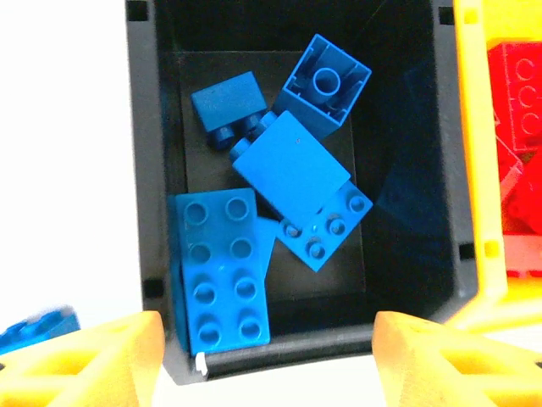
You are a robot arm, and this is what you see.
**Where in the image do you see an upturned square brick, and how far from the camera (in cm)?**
column 326, row 85, 16 cm

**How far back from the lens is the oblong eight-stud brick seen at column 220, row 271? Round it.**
13 cm

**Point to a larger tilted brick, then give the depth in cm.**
column 292, row 165, 14 cm

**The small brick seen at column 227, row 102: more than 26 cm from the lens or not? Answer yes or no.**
no

